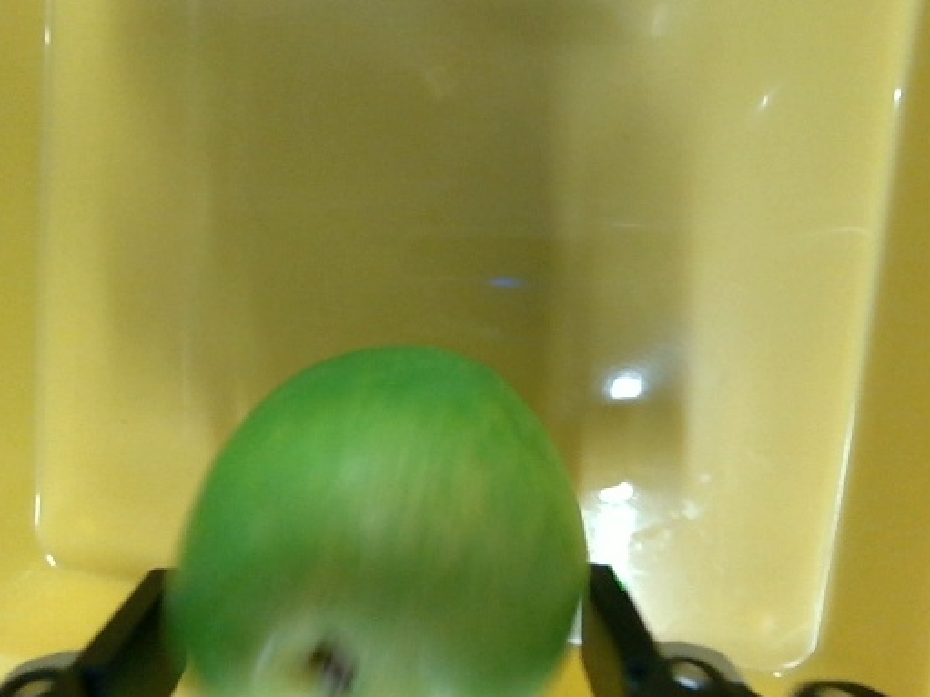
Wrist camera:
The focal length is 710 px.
**Check the distance from my fingertips to the apple. Tell me briefly.**
Distance from the fingertips to the apple: 6.5 cm.

